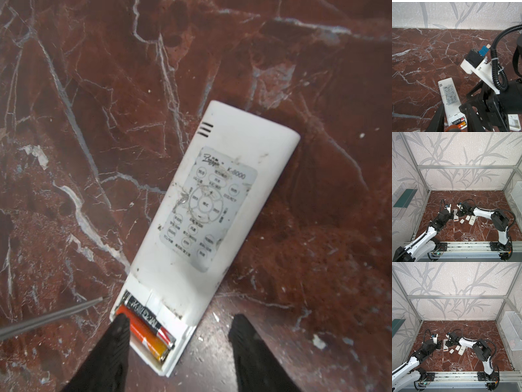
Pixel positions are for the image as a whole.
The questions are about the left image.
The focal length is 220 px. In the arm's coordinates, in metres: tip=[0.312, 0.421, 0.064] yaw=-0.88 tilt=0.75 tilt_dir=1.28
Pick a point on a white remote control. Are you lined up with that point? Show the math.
White remote control: at (211, 203)
Where the gripper would land if it went straight down: (202, 301)
Offset right in the picture ≈ 0.008 m
Offset up in the picture ≈ 0.050 m
Picture right, in the arm's axes = (cos(yaw), sin(yaw)) = (cos(-0.88), sin(-0.88)) = (0.637, -0.771)
Picture up, in the arm's axes = (-sin(yaw), cos(yaw)) = (0.771, 0.637)
Move = offset right × picture right + offset up × picture up = 0.008 × (0.637, -0.771) + 0.050 × (0.771, 0.637) = (0.044, 0.026) m
New position = tip + move = (0.312, 0.421) + (0.044, 0.026) = (0.356, 0.447) m
Distance to move = √(0.044² + 0.026²) = 0.051 m
Lined up (within 0.02 m)? 0.051 ≥ 0.02, so no
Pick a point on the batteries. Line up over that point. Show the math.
Batteries: at (148, 326)
Where the gripper would land if it went straight down: (202, 301)
Offset right in the picture ≈ -0.038 m
Offset up in the picture ≈ -0.021 m
Picture right, in the arm's axes = (cos(yaw), sin(yaw)) = (cos(-0.88), sin(-0.88)) = (0.637, -0.771)
Picture up, in the arm's axes = (-sin(yaw), cos(yaw)) = (0.771, 0.637)
Move = offset right × picture right + offset up × picture up = -0.038 × (0.637, -0.771) + (-0.021) × (0.771, 0.637) = (-0.040, 0.016) m
New position = tip + move = (0.312, 0.421) + (-0.040, 0.016) = (0.272, 0.437) m
Distance to move = √((-0.040)² + 0.016²) = 0.043 m
Lined up already (within 0.02 m)? 0.043 ≥ 0.02, so no
